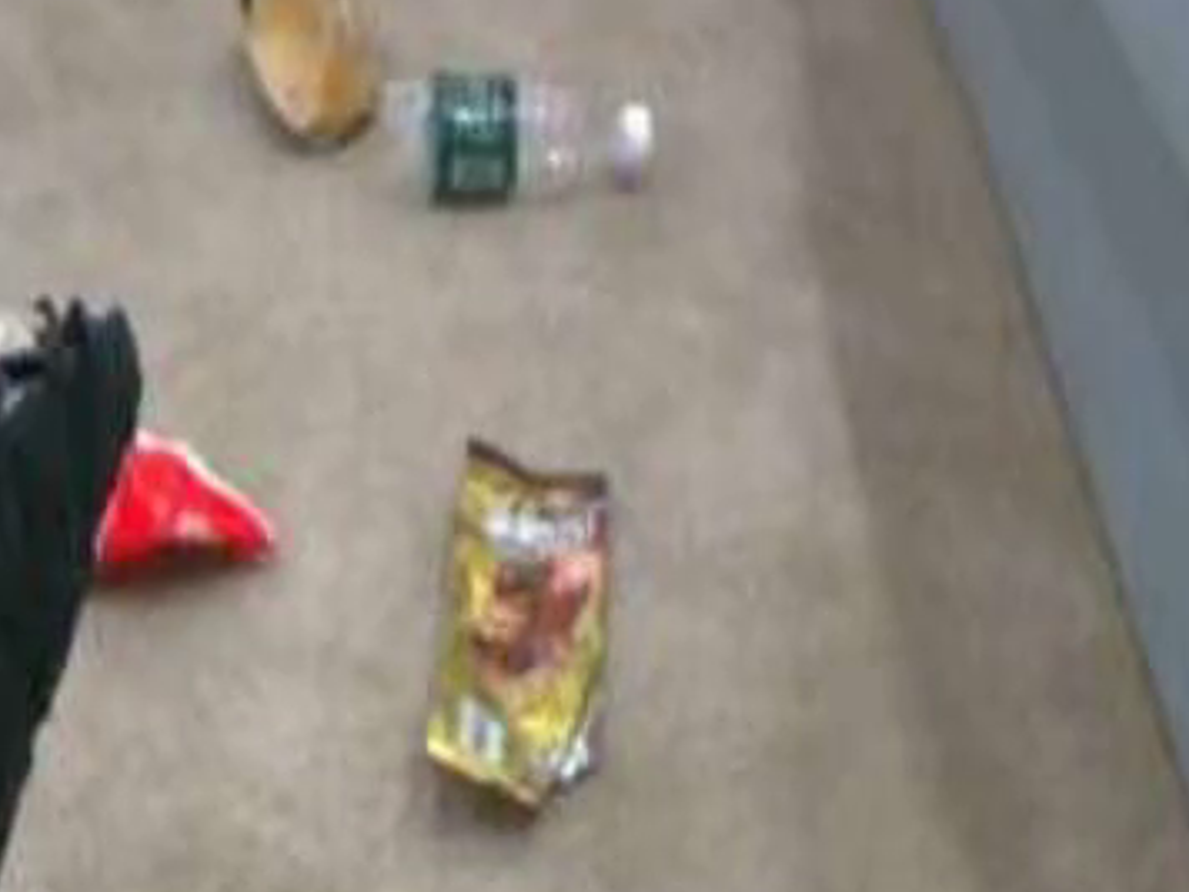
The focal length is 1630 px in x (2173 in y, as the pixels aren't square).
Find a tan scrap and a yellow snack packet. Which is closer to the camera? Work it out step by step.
Tan scrap: at (312, 48), depth ~ 114.9 cm
Yellow snack packet: at (529, 623), depth ~ 76.3 cm
Depths: 76.3 < 114.9
Closer to the camera: yellow snack packet
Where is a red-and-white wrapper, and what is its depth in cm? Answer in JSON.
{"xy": [165, 506], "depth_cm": 75.7}
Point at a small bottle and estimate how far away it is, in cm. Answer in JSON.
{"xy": [509, 135], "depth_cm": 106.9}
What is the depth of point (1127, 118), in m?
0.807
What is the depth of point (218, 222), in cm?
103.9
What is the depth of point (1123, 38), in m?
0.769
